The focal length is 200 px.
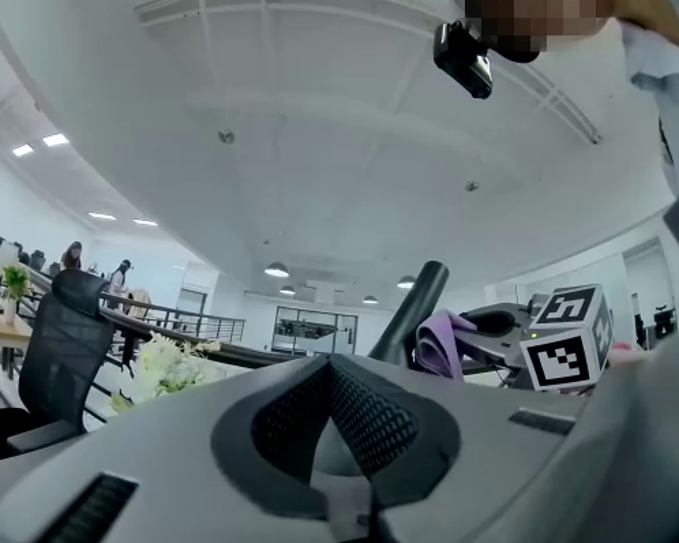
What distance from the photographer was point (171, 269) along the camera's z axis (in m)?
4.51

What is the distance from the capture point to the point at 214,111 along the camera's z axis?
6.563 ft

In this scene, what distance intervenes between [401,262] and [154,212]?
585.5 centimetres

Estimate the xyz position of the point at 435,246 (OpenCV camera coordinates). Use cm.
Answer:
(245.6, -61.5, 498.9)

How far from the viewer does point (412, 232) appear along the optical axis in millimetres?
4555

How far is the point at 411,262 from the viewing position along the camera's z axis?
594.1 centimetres

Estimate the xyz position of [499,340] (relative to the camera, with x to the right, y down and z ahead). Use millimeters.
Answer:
(185, 83, 204)

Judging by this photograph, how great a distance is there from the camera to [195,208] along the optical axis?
2942 millimetres

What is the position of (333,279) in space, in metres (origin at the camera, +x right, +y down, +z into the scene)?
(-0.225, 0.281, 7.587)

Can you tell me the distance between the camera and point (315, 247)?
565.7 cm

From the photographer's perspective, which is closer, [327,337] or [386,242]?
[386,242]

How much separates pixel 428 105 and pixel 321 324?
7.07 metres

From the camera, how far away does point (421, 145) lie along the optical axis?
2453mm

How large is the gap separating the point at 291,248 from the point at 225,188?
2637 mm

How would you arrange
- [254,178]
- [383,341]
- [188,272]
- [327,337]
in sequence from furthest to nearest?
1. [327,337]
2. [188,272]
3. [254,178]
4. [383,341]

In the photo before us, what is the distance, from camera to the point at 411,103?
189.4 cm

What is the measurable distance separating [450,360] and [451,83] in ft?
9.00

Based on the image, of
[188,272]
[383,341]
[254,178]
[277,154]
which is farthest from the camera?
[188,272]

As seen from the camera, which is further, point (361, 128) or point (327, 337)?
point (327, 337)

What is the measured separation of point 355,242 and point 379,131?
9.983 ft

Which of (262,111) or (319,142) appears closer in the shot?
(262,111)

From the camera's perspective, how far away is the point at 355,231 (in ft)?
15.53

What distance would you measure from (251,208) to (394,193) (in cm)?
296.8
